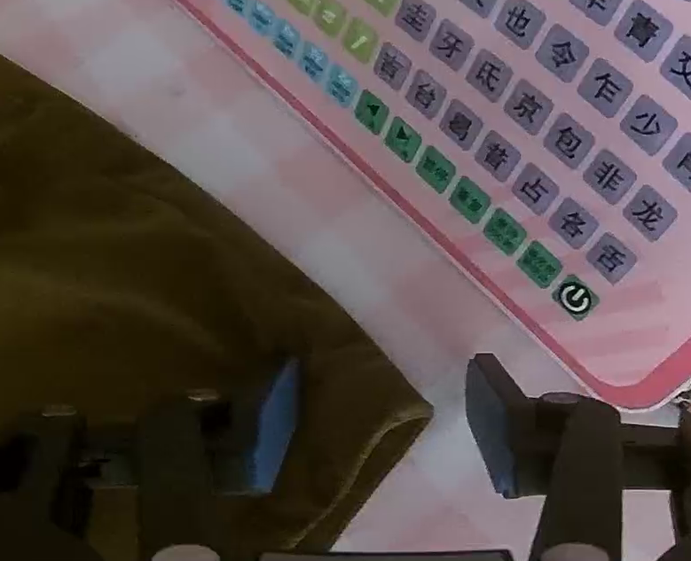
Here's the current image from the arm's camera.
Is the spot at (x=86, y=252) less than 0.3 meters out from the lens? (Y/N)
Y.
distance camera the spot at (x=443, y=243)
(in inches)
About 7.3 inches.
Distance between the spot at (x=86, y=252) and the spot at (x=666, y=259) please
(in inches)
About 5.6 inches.
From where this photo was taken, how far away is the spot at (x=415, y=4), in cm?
About 15.7 centimeters.
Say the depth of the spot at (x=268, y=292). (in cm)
About 16.0 centimeters.
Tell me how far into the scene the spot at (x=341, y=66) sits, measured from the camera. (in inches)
About 7.2 inches.
